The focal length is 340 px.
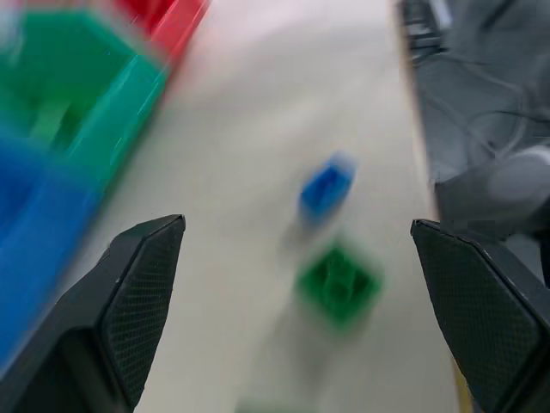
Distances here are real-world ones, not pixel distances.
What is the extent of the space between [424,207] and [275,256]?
0.307ft

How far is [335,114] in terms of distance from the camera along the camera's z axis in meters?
0.264

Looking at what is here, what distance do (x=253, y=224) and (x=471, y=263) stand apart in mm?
148

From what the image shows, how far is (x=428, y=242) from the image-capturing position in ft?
0.311

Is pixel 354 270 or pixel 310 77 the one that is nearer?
pixel 354 270

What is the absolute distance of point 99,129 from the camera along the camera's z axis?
0.208 m

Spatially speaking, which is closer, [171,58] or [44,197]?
[44,197]

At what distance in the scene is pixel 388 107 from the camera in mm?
263

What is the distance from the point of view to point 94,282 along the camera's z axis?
63 mm

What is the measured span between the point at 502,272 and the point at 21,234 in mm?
193

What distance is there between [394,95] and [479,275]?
0.762 feet

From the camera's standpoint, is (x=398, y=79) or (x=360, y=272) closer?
(x=360, y=272)

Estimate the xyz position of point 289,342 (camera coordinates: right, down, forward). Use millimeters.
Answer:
(7, 65, 164)

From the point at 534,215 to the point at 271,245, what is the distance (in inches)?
12.55

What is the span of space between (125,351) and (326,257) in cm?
12.7

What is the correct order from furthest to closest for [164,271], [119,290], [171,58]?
[171,58] → [164,271] → [119,290]

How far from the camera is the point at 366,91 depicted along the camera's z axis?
277 mm

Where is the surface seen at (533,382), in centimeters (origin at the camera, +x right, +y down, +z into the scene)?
(4.6, 3.1, 5.9)

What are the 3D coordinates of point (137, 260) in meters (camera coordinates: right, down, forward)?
(-0.028, 0.011, 0.069)

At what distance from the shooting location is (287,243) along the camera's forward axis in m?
0.199

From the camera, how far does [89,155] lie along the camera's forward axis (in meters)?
0.199

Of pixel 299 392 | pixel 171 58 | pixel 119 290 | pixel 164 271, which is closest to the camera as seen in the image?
pixel 119 290

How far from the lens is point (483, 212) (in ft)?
1.318
